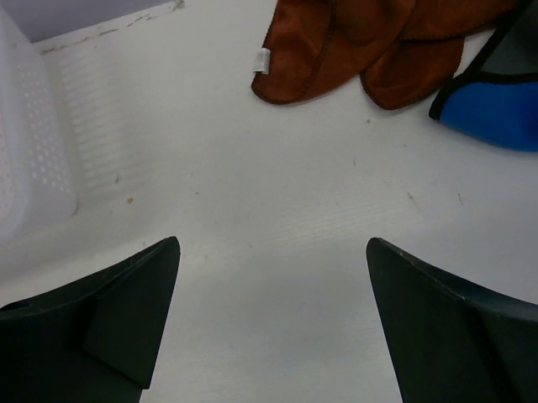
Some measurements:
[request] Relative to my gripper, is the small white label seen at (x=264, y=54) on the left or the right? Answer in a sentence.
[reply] Pretty sure it's left.
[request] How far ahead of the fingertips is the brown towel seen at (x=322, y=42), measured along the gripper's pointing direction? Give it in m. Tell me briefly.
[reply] About 0.243 m, forward only.
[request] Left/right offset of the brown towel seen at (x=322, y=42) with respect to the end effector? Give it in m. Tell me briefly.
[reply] Estimate: 0.046 m right.
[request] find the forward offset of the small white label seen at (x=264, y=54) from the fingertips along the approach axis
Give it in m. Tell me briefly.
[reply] 0.238 m ahead.
